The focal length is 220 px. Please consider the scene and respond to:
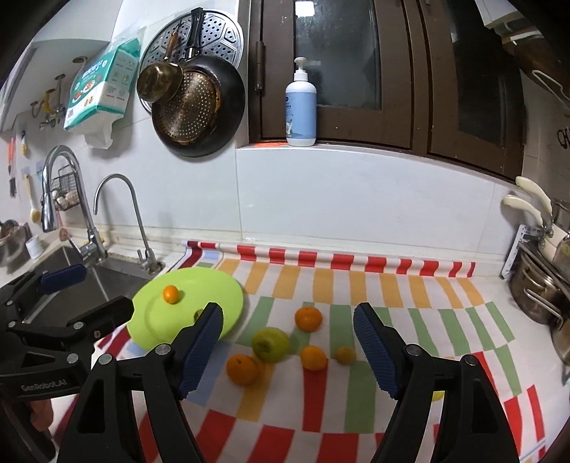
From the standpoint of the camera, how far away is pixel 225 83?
305 millimetres

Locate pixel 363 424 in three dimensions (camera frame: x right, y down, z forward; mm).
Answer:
(87, 208, 180)

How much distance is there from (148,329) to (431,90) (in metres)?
0.733

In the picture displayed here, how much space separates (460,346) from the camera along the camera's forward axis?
253mm

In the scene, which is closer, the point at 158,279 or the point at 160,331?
the point at 160,331

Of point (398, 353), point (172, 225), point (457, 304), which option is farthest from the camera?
point (172, 225)

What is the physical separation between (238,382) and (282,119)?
48.6 centimetres

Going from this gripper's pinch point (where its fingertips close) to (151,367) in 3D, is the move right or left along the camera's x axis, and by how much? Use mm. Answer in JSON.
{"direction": "left", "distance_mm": 50}

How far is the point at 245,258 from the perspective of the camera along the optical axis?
0.495 meters

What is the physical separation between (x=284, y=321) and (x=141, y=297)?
0.899 ft

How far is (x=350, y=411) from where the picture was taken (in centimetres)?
19.9

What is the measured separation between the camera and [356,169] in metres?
0.385

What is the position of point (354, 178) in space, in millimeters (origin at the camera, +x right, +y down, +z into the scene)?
(127, -127, 394)

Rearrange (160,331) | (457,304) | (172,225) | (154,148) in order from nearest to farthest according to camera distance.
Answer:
(160,331), (457,304), (154,148), (172,225)

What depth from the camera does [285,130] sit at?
1.417 feet

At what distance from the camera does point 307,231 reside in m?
0.465

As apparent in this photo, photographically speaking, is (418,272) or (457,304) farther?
(418,272)

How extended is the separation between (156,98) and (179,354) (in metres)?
0.448

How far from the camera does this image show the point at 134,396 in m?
0.186

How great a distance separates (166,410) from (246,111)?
1.662ft

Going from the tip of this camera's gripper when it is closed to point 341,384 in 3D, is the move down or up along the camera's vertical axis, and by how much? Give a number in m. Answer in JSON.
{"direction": "down", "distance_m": 0.142}

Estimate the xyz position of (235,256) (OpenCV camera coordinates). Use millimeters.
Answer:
(-122, 27, 502)

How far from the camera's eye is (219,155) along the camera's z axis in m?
0.414

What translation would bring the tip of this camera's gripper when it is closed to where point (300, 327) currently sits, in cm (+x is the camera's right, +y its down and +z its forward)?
(1.7, 8.7, 18.2)

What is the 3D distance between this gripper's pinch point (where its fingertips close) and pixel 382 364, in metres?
0.068

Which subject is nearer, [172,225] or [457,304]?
[457,304]

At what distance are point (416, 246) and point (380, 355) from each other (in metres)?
0.438
